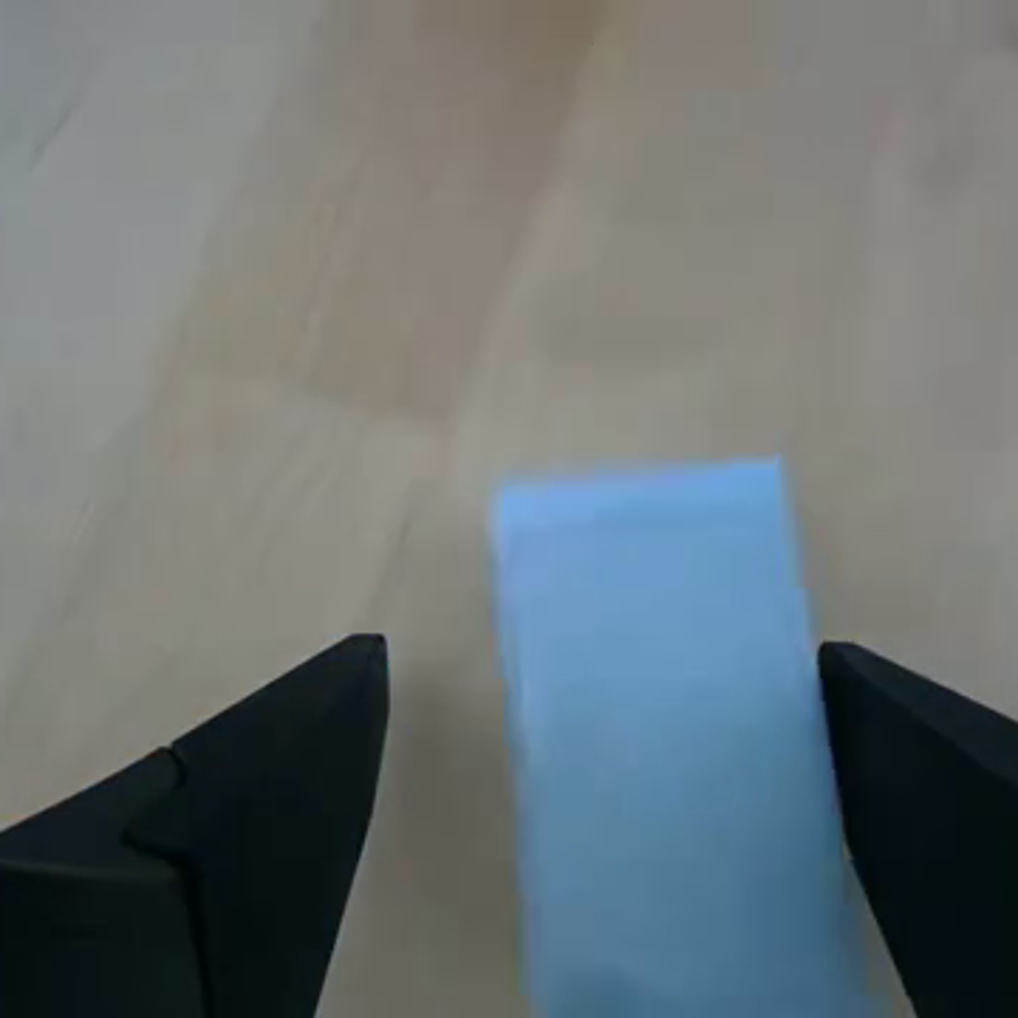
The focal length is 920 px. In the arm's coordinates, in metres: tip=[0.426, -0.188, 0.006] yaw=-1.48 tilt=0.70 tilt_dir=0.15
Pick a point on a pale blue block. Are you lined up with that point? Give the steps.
Pale blue block: pixel (668, 705)
Going straight down, the gripper lands at: (596, 677)
Offset right in the picture ≈ 0.008 m
Offset up in the picture ≈ -0.005 m
Picture right, in the arm's axes = (cos(yaw), sin(yaw)) = (cos(-1.48), sin(-1.48)) = (0.091, -0.996)
Picture up, in the arm's axes = (-sin(yaw), cos(yaw)) = (0.996, 0.091)
Move = offset right * picture right + offset up * picture up = 0.008 * (0.091, -0.996) + (-0.005) * (0.996, 0.091) = (-0.004, -0.008) m
Target = tip + move = (0.426, -0.188) + (-0.004, -0.008) = (0.422, -0.196) m
Length of the move = sqrt((-0.004)^2 + (-0.008)^2) = 0.009 m
Lined up (within 0.02 m)? 0.009 < 0.02, so yes
